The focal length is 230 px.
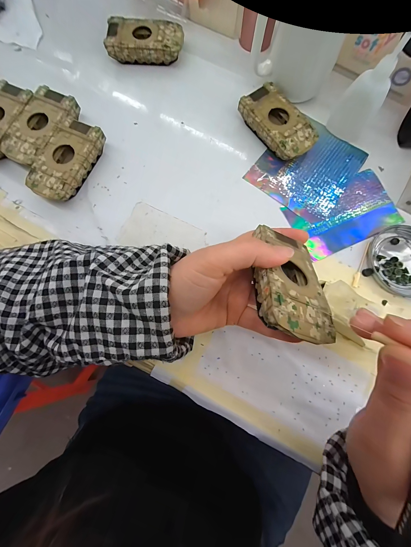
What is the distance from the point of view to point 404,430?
4.00 inches

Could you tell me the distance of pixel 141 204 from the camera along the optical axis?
275mm

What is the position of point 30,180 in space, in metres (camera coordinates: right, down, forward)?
(-0.193, -0.102, 0.256)

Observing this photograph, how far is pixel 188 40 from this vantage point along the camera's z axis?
33.5cm

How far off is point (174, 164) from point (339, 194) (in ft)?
0.664

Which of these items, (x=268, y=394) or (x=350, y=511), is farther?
(x=268, y=394)

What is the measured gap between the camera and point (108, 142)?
290 millimetres

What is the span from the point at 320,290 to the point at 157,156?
0.803 feet

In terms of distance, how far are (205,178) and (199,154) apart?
37mm

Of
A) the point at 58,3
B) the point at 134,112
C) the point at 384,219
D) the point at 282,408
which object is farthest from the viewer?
the point at 58,3

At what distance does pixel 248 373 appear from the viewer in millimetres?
234

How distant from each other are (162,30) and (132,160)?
176mm

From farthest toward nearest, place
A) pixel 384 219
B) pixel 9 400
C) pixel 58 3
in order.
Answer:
pixel 9 400 → pixel 58 3 → pixel 384 219

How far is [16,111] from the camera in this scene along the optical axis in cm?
27.0

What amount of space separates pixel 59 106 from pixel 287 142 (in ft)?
0.878

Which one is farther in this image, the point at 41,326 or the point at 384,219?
the point at 384,219

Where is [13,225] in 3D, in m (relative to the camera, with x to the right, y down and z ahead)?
(-0.217, -0.055, 0.265)

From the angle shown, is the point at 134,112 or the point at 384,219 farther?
the point at 134,112

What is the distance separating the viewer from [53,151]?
265 mm

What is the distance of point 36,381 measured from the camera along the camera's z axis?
2.295 feet

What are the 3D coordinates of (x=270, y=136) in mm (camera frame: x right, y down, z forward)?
(75, -159, 270)

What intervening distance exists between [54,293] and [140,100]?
28.4 centimetres

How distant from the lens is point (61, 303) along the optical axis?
0.578 ft
